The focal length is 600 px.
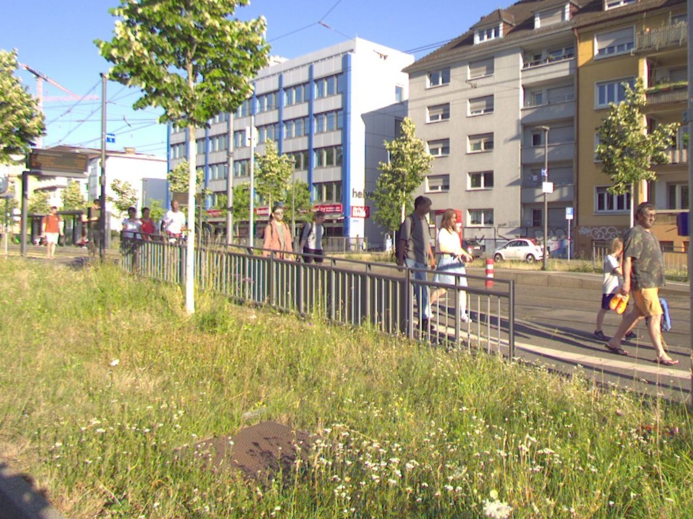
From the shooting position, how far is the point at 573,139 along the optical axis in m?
39.0

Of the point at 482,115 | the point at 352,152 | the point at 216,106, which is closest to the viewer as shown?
the point at 216,106

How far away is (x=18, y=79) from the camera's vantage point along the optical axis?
15.7 metres

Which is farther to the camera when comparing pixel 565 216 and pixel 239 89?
pixel 565 216

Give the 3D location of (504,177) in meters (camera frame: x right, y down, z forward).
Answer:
(11.43, -5.76, 41.75)

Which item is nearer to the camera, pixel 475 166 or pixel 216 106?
pixel 216 106

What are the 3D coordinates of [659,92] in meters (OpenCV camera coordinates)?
(17.47, -9.04, 31.06)

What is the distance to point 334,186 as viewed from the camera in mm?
56353

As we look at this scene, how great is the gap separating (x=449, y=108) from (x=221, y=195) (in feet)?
115

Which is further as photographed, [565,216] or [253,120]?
[565,216]

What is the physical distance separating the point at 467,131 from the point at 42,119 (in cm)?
3343

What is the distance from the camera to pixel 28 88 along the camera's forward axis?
16.1 m

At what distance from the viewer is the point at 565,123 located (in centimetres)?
3921

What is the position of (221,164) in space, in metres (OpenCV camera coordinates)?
(-14.41, -10.91, 71.44)

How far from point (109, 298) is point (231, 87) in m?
3.88

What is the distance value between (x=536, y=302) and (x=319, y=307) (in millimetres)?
6270

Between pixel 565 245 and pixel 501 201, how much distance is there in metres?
5.87

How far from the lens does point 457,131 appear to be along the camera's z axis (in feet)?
147

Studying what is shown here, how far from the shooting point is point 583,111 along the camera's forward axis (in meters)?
37.0

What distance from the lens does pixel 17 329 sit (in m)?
8.53

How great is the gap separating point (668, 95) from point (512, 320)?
2833cm

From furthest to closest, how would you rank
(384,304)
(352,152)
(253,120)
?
(352,152) > (253,120) > (384,304)

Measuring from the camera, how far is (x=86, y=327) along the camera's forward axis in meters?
8.40
